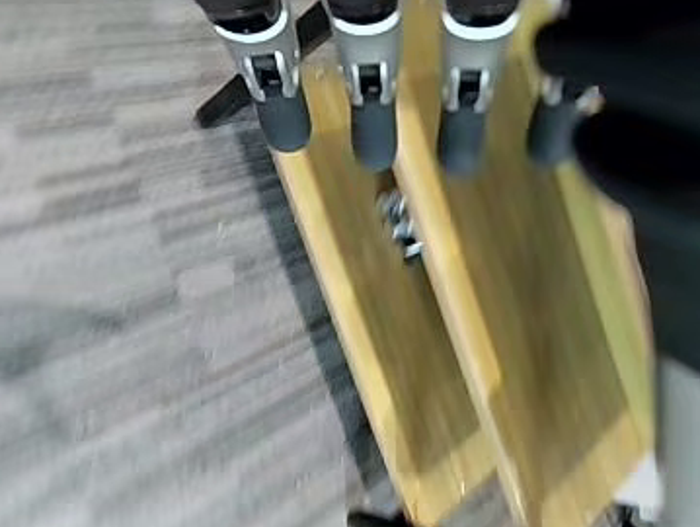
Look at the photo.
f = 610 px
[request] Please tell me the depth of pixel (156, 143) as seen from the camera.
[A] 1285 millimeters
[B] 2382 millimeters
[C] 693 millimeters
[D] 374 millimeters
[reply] C
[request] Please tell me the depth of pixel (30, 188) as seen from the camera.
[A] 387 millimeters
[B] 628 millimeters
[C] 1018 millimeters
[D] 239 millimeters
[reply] B
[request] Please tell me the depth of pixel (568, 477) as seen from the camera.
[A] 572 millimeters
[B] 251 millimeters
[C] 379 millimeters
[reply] A
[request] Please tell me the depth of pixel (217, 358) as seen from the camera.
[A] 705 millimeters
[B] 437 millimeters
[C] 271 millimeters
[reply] A
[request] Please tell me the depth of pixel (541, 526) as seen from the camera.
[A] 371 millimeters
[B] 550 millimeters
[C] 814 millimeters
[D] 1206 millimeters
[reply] B
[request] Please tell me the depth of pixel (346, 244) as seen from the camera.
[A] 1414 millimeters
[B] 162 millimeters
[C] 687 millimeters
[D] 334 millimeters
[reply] C
